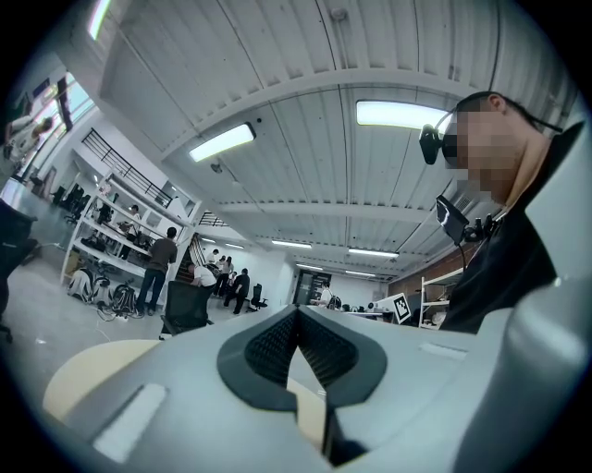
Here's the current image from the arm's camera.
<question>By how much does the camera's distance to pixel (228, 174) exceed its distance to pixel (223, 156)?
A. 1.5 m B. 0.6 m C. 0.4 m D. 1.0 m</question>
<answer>C</answer>
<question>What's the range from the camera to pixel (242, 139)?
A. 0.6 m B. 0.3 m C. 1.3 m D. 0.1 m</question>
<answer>C</answer>
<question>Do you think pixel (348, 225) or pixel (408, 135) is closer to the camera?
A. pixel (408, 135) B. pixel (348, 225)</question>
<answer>A</answer>
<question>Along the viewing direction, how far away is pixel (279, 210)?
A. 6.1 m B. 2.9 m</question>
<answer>B</answer>
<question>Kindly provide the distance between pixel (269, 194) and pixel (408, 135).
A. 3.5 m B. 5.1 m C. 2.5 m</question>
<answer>C</answer>
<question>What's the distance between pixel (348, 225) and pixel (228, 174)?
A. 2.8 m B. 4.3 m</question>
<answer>A</answer>
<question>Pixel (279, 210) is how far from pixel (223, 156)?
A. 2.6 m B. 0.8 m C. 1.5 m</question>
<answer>C</answer>
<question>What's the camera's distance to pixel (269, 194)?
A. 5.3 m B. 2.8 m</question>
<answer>B</answer>
